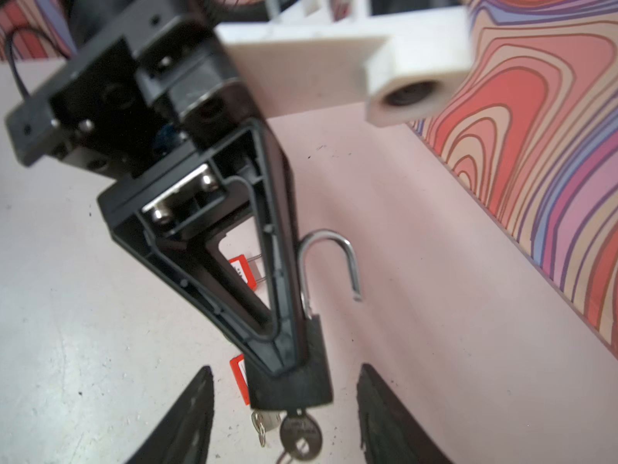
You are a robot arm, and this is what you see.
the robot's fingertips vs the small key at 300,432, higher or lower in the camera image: higher
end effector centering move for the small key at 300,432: right: 8mm, down: 17mm
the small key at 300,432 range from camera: 96mm
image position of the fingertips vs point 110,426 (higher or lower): higher
